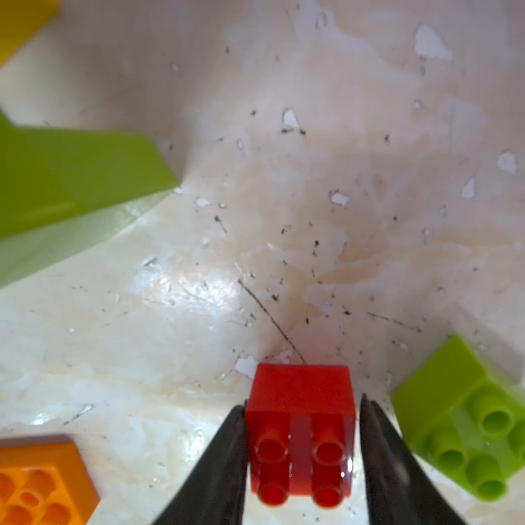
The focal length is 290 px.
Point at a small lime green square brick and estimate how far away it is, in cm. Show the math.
Pixel: (472, 423)
Opposite edges: (432, 464), (514, 385)
Span in pixels = sqrt((514 - 432)**2 + (464 - 385)**2) = 114 px
Physical span ~ 3.1 cm
Distance = focal length * physical span / span in pixels = 290 * 3.1 / 114 = 7.9 cm
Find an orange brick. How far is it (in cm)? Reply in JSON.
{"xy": [17, 485], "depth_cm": 10.9}
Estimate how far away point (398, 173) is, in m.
0.082
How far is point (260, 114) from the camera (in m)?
0.079
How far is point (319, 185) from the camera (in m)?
0.084
